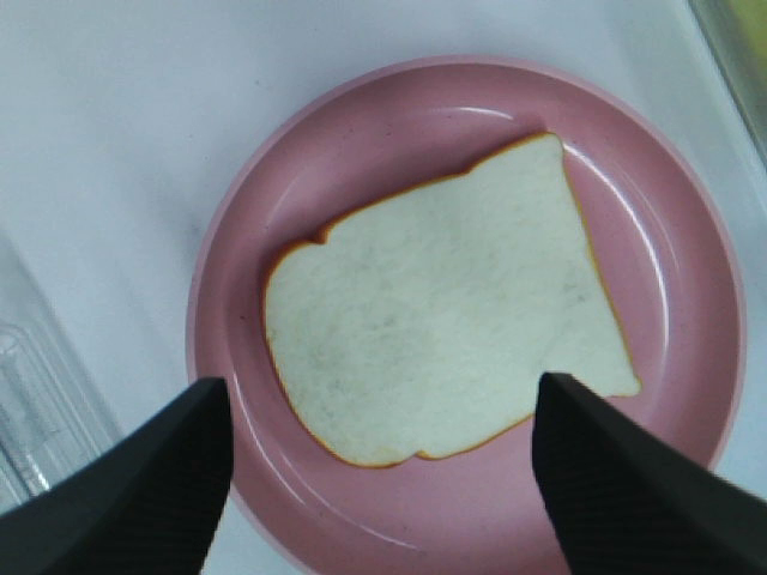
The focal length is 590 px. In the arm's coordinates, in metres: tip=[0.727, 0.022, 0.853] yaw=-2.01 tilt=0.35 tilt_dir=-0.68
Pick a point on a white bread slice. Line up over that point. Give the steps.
White bread slice: at (416, 328)
Where the gripper would land: (352, 339)
Offset right in the image ≈ 0.023 m
Offset up in the image ≈ 0.004 m
Image right, in the arm's axes = (cos(yaw), sin(yaw)) = (cos(-2.01), sin(-2.01)) = (-0.425, -0.905)
Image up, in the arm's axes = (-sin(yaw), cos(yaw)) = (0.905, -0.425)
Move = offset right × image right + offset up × image up = 0.023 × (-0.425, -0.905) + 0.004 × (0.905, -0.425) = (-0.006, -0.023) m
Target = tip + move = (0.727, 0.022) + (-0.006, -0.023) = (0.721, -0.001) m
Length of the move = √((-0.006)² + (-0.023)²) = 0.024 m
Lined up to begin with (within 0.02 m)? 0.024 ≥ 0.02, so no
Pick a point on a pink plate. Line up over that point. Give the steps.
Pink plate: at (405, 125)
Where the gripper would land: (352, 339)
Offset right in the image ≈ 0.020 m
Offset up in the image ≈ 0.084 m
Image right, in the arm's axes = (cos(yaw), sin(yaw)) = (cos(-2.01), sin(-2.01)) = (-0.425, -0.905)
Image up, in the arm's axes = (-sin(yaw), cos(yaw)) = (0.905, -0.425)
Move = offset right × image right + offset up × image up = 0.020 × (-0.425, -0.905) + 0.084 × (0.905, -0.425) = (0.068, -0.054) m
Target = tip + move = (0.727, 0.022) + (0.068, -0.054) = (0.795, -0.032) m
Length of the move = √(0.068² + (-0.054)²) = 0.087 m
Lined up to begin with (within 0.02 m)? 0.087 ≥ 0.02, so no
